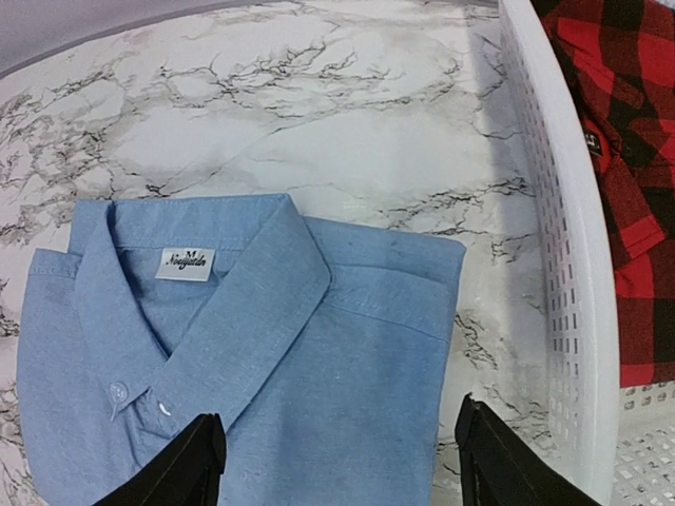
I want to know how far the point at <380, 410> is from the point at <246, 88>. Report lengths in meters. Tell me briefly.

The Euclidean distance from the point at <380, 410> to the point at <246, 88> measures 0.236 m.

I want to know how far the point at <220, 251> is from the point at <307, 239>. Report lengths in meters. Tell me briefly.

The Euclidean distance from the point at <220, 251> to the point at <307, 239> measures 0.047 m.

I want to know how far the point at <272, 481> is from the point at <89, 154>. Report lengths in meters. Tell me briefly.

The Euclidean distance from the point at <272, 481> to the point at <89, 154> measures 0.286 m.

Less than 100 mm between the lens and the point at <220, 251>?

nope

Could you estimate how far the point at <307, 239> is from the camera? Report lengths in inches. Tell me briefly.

The point at <307, 239> appears at a camera distance of 7.2 in.

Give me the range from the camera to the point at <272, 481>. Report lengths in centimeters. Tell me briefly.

Measured from the camera, the point at <272, 481> is 15.2 cm away.

